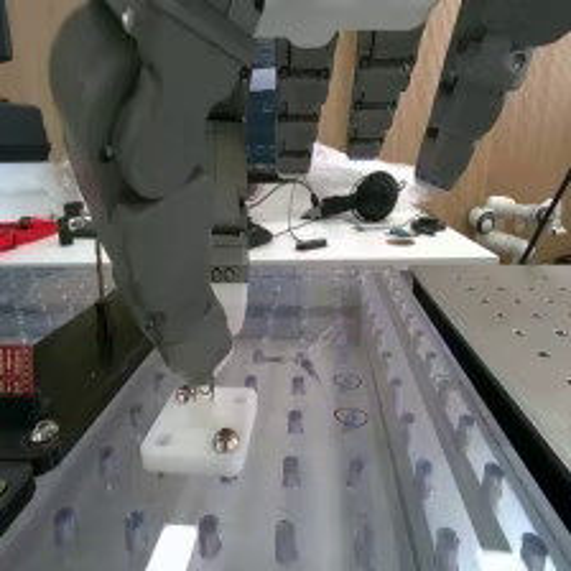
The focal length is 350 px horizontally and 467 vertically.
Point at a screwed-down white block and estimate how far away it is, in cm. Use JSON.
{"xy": [182, 442], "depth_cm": 13.2}
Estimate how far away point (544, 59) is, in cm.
217.4
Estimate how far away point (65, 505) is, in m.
0.117
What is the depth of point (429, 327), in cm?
22.5
